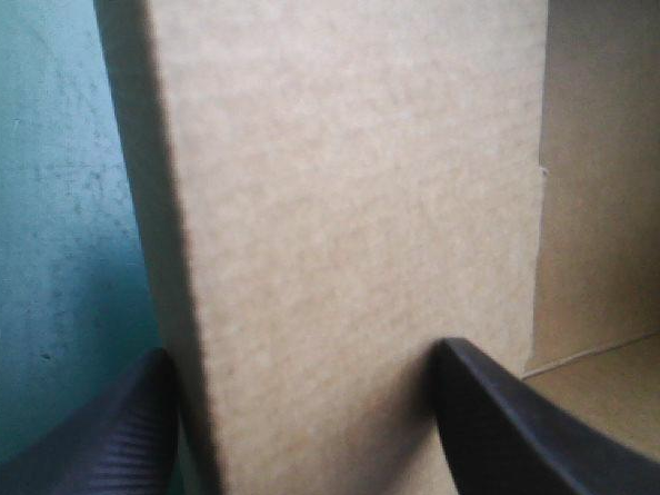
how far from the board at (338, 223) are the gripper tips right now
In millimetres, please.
I estimate 43 millimetres.

